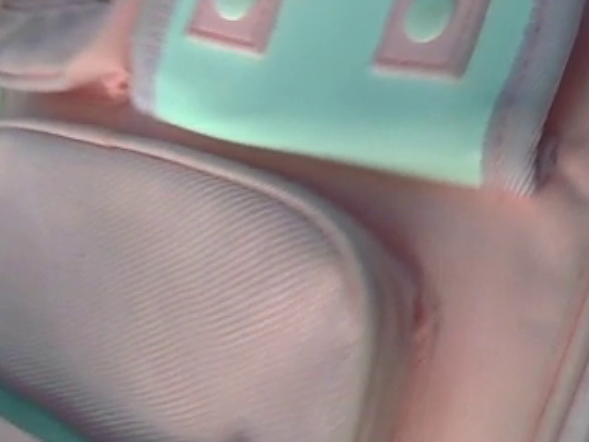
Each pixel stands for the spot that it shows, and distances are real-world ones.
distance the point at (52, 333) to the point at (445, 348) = 0.13 meters
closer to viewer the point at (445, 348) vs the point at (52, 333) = the point at (445, 348)
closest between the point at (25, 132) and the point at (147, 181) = the point at (147, 181)
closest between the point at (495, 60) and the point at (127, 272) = the point at (495, 60)
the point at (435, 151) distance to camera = 0.15 meters
